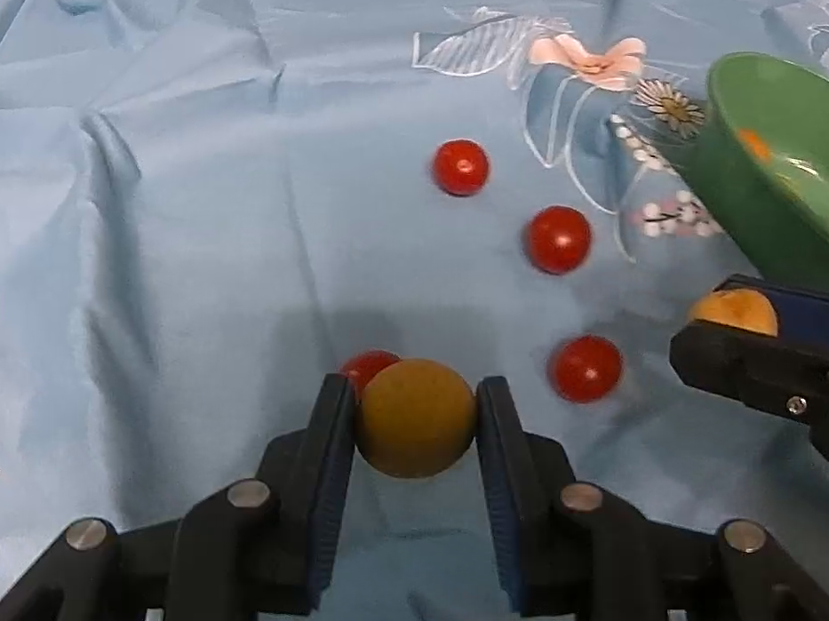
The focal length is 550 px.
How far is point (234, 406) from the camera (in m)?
0.194
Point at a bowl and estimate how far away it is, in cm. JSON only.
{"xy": [793, 162], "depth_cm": 32.4}
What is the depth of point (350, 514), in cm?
17.4
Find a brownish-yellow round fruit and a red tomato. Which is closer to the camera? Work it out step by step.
Brownish-yellow round fruit: at (418, 406), depth: about 10.7 cm
Red tomato: at (585, 370), depth: about 20.1 cm
Compare the depths: 10.7 < 20.1
Answer: brownish-yellow round fruit
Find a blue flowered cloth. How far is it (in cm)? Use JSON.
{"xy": [131, 190], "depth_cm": 25.2}
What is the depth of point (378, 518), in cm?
17.4
